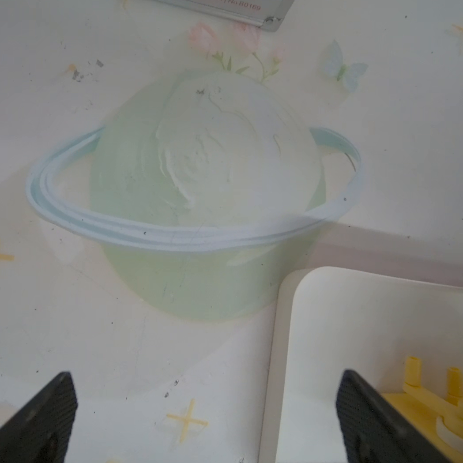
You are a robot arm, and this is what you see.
**How much distance separates the camera from the white tray near (369, 323)?**
approx. 263 mm

**To grab the white tray near (369, 323), do I steer left or right?**
right

